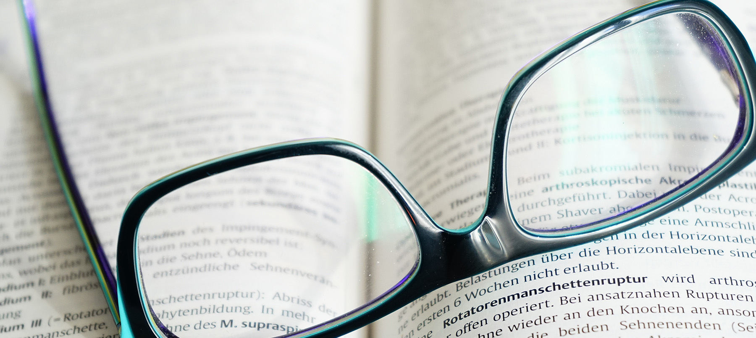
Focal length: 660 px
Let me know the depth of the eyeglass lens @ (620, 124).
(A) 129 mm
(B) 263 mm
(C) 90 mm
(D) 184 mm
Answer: (A) 129 mm
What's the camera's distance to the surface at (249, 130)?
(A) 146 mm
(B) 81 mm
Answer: (A) 146 mm
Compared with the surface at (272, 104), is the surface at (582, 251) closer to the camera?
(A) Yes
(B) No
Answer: (A) Yes
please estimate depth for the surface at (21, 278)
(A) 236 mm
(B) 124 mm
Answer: (B) 124 mm
